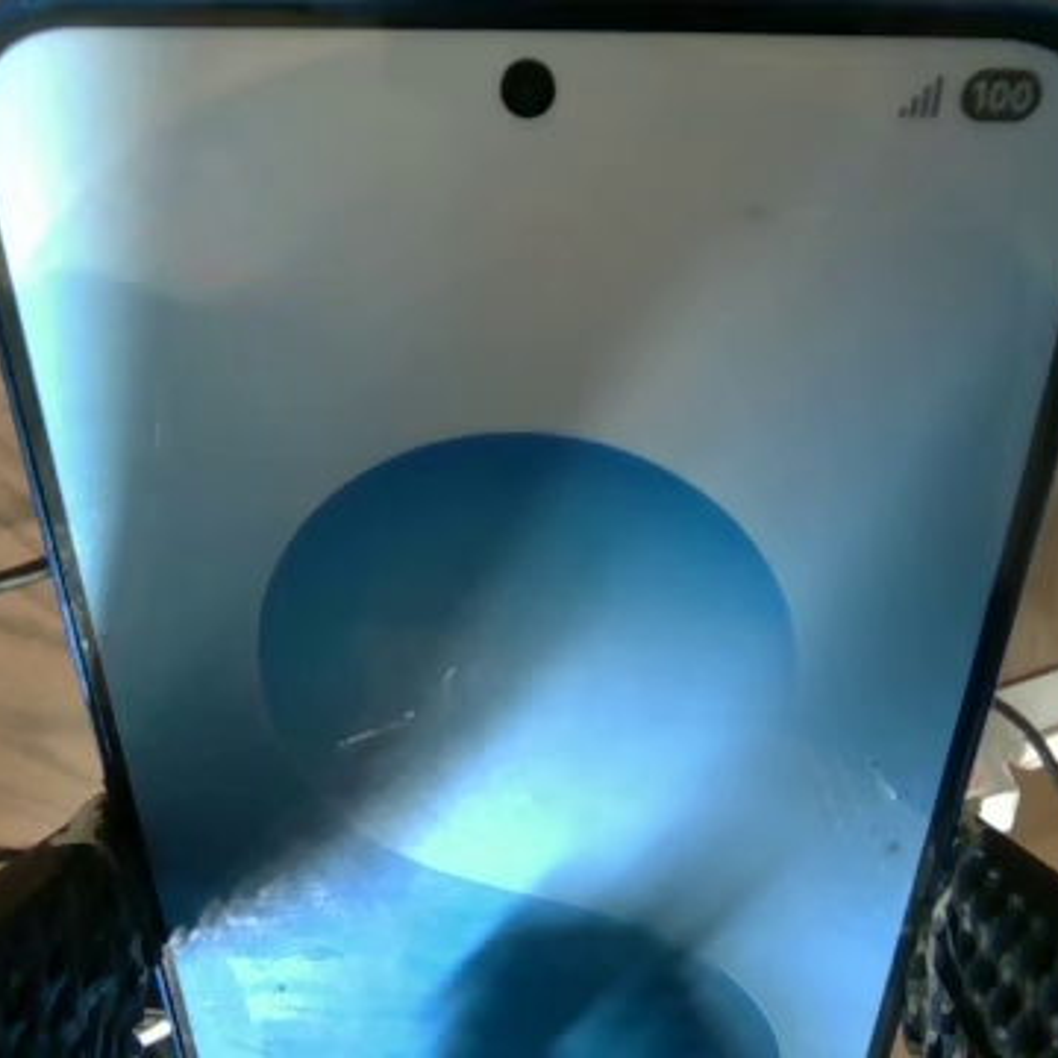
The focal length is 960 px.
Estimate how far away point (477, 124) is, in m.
0.063
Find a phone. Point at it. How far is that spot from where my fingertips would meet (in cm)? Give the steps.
Where the fingertips would meet: pixel (529, 868), depth ≈ 9.5 cm
Phone: pixel (542, 318), depth ≈ 6.8 cm
Forward = object depth − fingertip depth = 6.8 − 9.5 = -2.7 cm
Right of the fingertips ≈ 0.1 cm
Down from the fingertips ≈ -4.9 cm
Straight-line distance = √(forward² + right² + down²) = √((-2.7)² + 0.1² + (-4.9)²) = 5.6 cm
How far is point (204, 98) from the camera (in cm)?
6.3
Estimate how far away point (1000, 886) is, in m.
0.083
